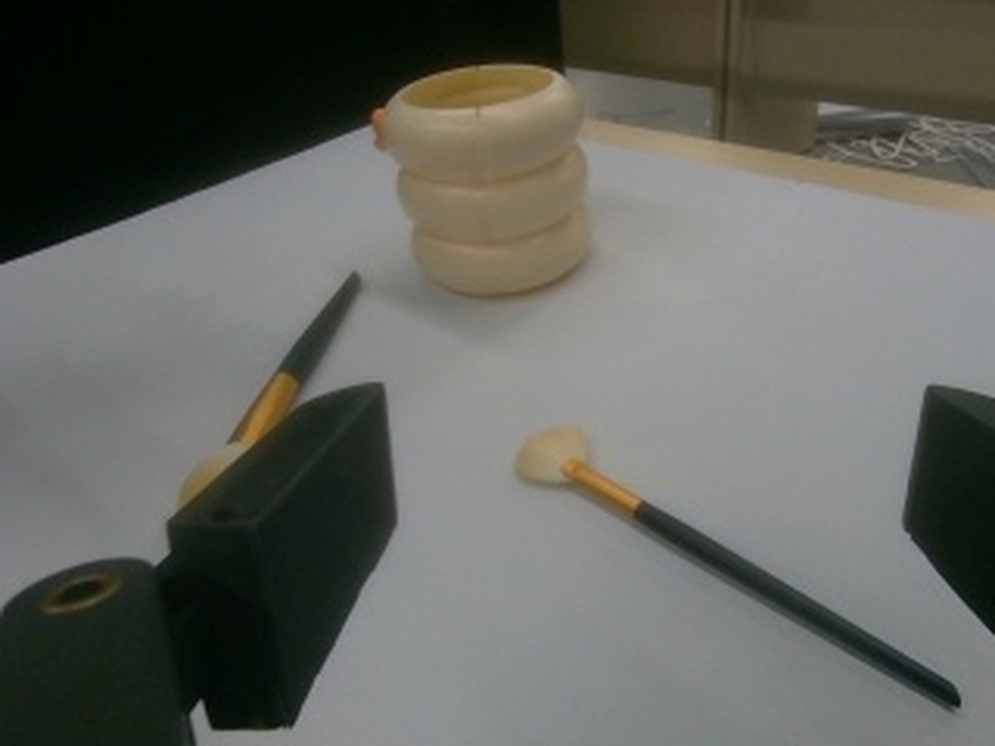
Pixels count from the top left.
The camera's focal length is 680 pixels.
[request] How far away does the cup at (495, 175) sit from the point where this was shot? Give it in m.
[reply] Its depth is about 0.322 m.
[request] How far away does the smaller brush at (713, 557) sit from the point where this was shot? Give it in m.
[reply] Its depth is about 0.220 m.
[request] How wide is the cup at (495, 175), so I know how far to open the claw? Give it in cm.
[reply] Something like 9.5 cm.
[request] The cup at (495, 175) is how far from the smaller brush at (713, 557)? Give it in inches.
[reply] It comes to 8.0 in.
